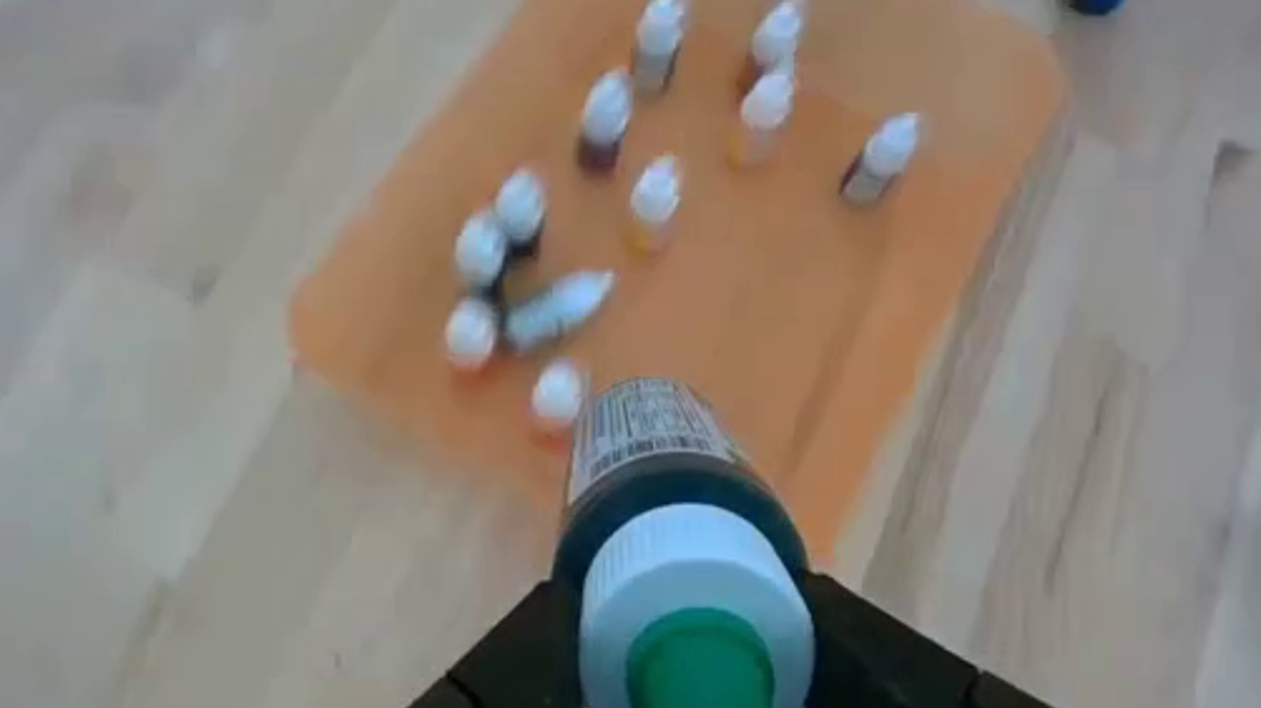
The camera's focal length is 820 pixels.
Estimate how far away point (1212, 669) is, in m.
0.334
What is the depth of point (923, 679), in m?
0.073
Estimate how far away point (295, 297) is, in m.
0.323
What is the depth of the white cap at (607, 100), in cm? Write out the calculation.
Actual size ≈ 2.6 cm
Edge pixels: (607, 74), (607, 141)
Size in pixels = 141 - 74 = 67 px
Distance from the camera = focal length * actual size / size in pixels = 820 * 2.6 / 67 = 31.8 cm
